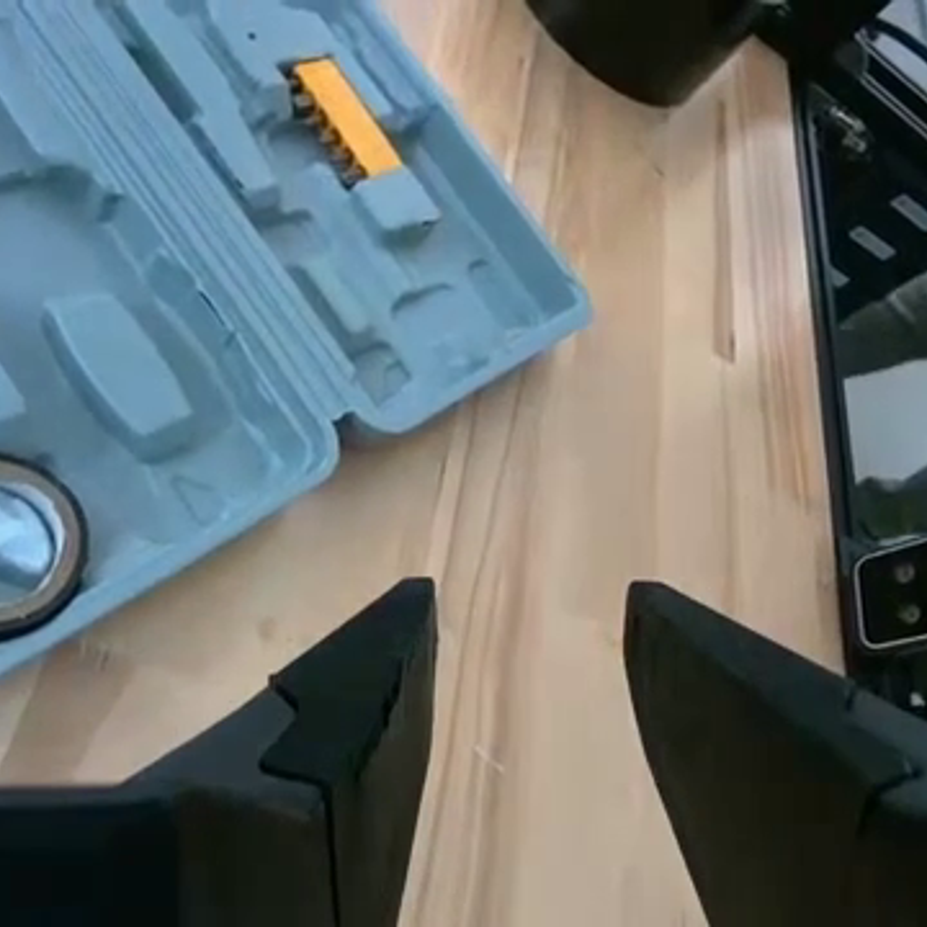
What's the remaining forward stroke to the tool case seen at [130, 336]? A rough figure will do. 13 centimetres
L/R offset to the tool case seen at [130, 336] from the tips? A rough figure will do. left by 10 centimetres
